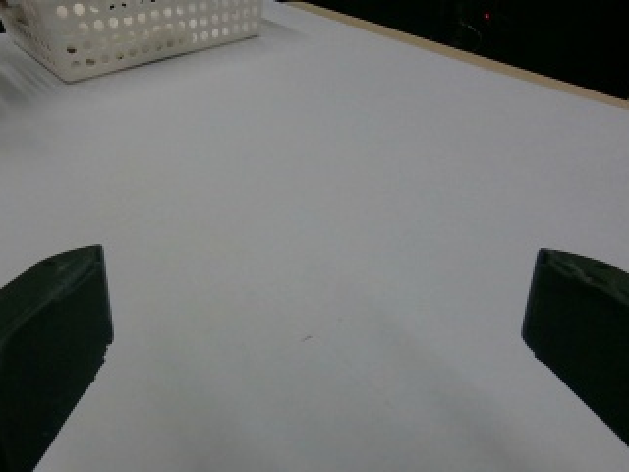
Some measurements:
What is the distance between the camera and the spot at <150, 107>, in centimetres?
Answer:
34.8 cm
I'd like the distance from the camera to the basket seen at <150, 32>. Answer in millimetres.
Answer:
399 mm
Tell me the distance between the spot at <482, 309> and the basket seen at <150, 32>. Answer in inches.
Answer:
15.0 in
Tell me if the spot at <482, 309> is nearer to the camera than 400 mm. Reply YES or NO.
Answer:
YES
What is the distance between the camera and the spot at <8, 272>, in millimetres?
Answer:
201 mm
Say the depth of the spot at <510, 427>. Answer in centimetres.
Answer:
16.7 cm
